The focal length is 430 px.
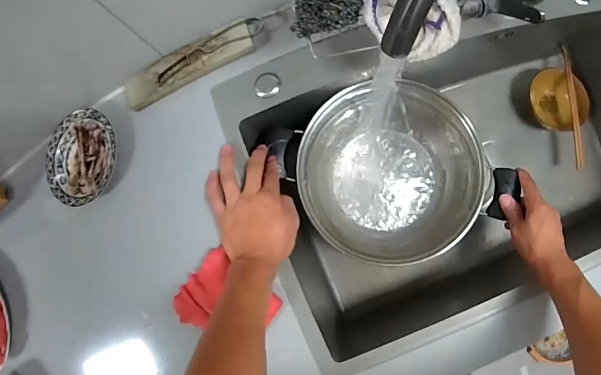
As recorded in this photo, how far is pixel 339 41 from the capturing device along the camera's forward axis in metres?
0.578

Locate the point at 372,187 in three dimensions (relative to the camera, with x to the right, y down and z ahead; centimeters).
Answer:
(12.8, 0.0, 74.9)

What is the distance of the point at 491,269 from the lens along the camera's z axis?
26.46 inches

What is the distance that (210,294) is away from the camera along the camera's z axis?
54.4 cm

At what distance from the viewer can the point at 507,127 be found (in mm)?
733

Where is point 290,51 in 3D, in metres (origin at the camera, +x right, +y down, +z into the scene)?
(-0.021, -0.194, 0.586)

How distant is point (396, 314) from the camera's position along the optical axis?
704 mm

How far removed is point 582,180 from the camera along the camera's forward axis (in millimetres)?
674

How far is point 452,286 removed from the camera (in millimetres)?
690

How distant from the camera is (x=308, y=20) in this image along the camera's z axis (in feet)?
1.402

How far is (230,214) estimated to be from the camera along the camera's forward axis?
0.543 metres
